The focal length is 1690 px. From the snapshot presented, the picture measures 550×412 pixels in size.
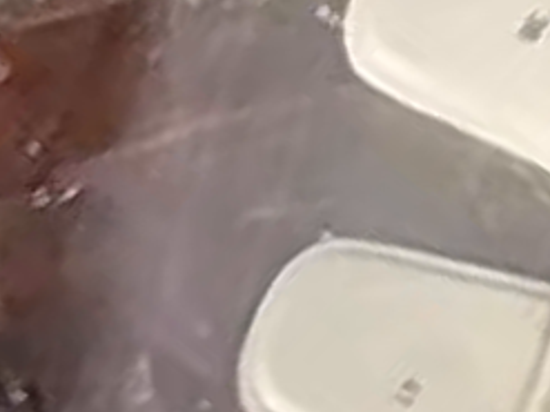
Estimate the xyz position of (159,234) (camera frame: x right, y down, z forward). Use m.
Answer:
(-0.038, 0.010, 0.577)

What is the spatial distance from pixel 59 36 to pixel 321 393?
0.16m

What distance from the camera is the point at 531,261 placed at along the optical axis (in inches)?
21.87

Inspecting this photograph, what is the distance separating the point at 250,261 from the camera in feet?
1.87

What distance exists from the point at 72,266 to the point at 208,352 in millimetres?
56

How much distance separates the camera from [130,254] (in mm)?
576

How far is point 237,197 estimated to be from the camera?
0.58m

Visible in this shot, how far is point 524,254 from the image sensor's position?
1.827 feet

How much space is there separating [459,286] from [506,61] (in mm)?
81

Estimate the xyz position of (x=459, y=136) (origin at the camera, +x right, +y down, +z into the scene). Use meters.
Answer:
(0.062, -0.023, 0.571)

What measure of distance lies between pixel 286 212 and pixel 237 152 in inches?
1.09

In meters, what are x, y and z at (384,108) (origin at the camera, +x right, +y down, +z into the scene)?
(0.037, -0.034, 0.580)

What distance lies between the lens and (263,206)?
576 mm

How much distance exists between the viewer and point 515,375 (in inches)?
21.01

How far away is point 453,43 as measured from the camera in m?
0.58

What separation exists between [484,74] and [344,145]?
0.05 m

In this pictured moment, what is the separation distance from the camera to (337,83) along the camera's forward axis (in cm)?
59.0

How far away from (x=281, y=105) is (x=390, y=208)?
0.178 ft
